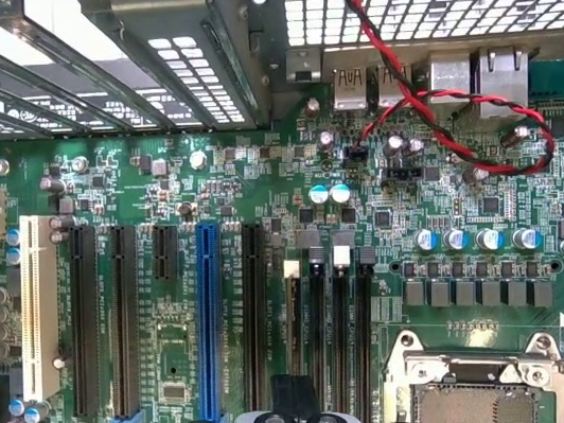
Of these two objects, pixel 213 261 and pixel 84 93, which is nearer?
pixel 84 93

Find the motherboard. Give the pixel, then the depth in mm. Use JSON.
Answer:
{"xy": [239, 183], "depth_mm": 194}

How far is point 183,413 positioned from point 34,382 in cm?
7.1

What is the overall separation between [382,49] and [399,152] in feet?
0.357

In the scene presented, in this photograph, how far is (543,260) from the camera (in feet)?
0.604

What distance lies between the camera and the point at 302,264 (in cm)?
18.9

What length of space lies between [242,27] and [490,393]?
0.178m

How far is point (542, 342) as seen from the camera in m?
0.184

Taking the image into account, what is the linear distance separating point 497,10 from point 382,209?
85 millimetres

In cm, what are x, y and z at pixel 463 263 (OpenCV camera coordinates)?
(8.0, 2.3, 18.6)

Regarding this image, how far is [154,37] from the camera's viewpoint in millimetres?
98

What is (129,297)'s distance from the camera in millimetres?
191

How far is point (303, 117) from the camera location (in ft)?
0.632

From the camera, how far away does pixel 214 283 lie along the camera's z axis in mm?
185

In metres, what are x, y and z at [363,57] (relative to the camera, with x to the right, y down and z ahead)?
(0.031, -0.059, 0.164)

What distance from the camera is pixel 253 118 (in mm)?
177

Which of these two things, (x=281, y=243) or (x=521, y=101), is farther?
(x=281, y=243)
